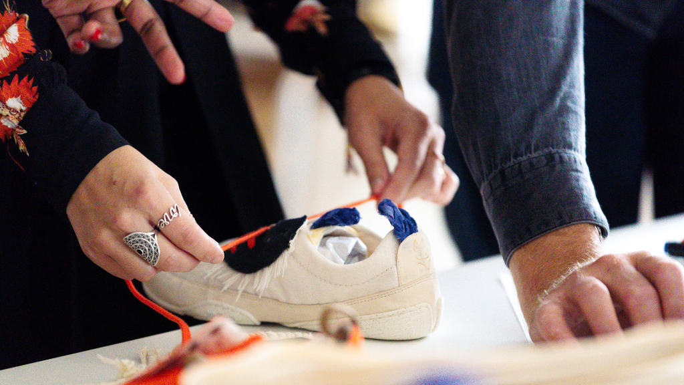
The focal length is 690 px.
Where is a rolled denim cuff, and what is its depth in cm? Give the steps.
Pixel: (540, 198)
Edge pixels: (488, 214), (591, 183)
Size in pixels = sqrt((591 - 488)**2 + (214 - 183)**2) = 108 px
Actual size ~ 9.6 cm
Distance from the camera = focal length * actual size / size in pixels = 690 * 9.6 / 108 = 61.3 cm
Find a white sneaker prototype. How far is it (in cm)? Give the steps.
Pixel: (317, 282)
Edge pixels: (143, 286), (436, 278)
Size in pixels = sqrt((436 - 143)**2 + (286 - 278)**2) = 293 px
Actual size ~ 26.6 cm
Distance from the camera = focal length * actual size / size in pixels = 690 * 26.6 / 293 = 62.6 cm
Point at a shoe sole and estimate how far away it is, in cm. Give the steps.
Pixel: (254, 309)
Edge pixels: (149, 297), (440, 313)
Size in pixels = sqrt((440 - 149)**2 + (313 - 297)**2) = 291 px
Actual size ~ 26.5 cm
Distance from the camera = focal length * actual size / size in pixels = 690 * 26.5 / 291 = 62.8 cm
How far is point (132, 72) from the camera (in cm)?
79.8
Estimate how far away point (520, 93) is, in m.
0.67
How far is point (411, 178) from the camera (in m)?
0.82
